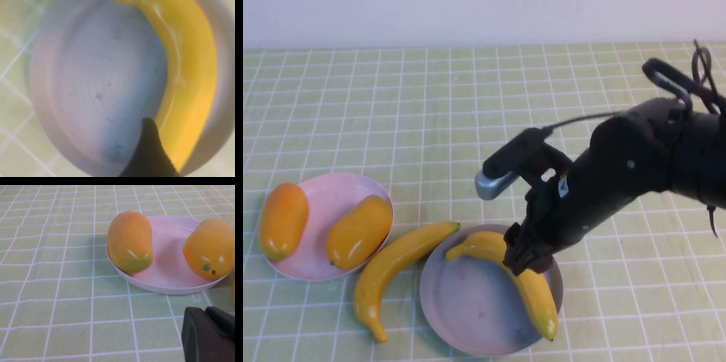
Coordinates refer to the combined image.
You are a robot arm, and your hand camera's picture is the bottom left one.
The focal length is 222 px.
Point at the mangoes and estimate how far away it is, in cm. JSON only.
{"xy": [130, 240], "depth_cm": 28.4}
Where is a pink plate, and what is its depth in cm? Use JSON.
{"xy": [169, 270], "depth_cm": 32.4}
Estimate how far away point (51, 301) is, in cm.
28.9
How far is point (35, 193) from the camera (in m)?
0.560
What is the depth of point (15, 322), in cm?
26.7
